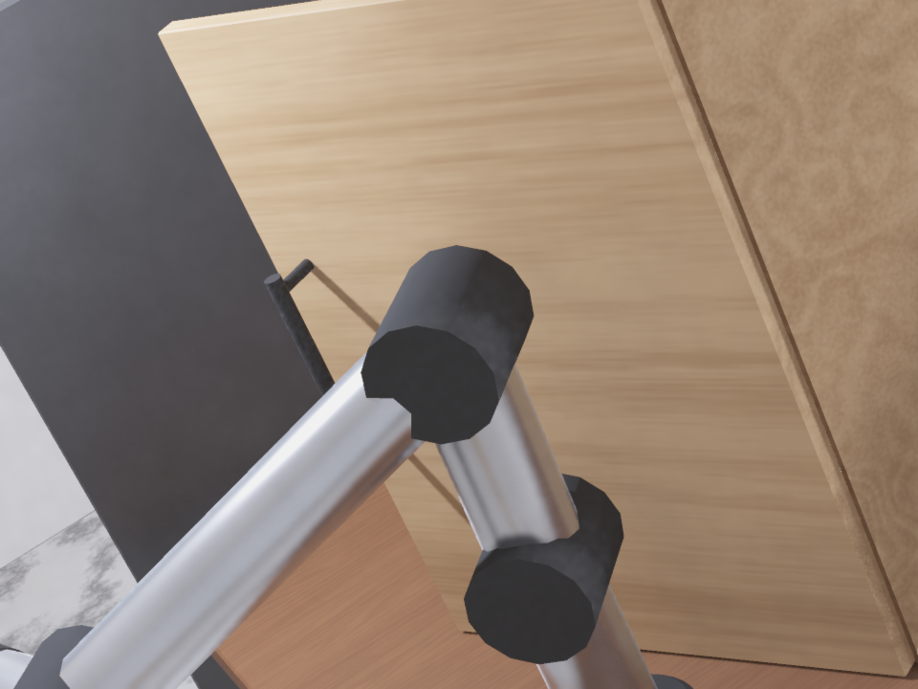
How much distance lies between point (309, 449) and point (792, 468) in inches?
10.50

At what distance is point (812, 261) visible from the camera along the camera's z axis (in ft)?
3.93

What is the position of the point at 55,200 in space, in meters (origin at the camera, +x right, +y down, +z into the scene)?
(-0.290, -0.103, 1.646)

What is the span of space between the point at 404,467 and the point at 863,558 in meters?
0.32

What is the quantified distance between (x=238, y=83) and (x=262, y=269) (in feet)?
1.41

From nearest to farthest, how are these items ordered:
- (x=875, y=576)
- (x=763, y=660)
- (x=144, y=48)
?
(x=875, y=576) → (x=763, y=660) → (x=144, y=48)

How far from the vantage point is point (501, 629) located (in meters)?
1.24

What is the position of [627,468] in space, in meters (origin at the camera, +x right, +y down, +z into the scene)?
(0.098, 0.072, 1.324)

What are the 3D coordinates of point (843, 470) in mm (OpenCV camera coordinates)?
(210, 69, 1247)

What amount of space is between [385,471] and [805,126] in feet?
0.92

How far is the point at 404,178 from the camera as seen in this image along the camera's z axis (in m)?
1.28

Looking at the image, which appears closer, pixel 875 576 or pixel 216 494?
pixel 875 576

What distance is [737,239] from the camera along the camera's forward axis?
3.852 feet

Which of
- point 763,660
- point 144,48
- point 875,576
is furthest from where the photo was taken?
point 144,48

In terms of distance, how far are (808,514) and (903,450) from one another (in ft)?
0.21

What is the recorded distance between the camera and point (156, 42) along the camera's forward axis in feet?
5.40

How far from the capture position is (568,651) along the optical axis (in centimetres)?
123.8

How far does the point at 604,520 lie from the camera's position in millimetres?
1260

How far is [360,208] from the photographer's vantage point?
1317 mm

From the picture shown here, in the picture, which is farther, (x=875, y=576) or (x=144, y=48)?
(x=144, y=48)

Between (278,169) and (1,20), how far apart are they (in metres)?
0.36

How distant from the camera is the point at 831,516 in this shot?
1.25 metres

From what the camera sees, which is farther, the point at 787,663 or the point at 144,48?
the point at 144,48
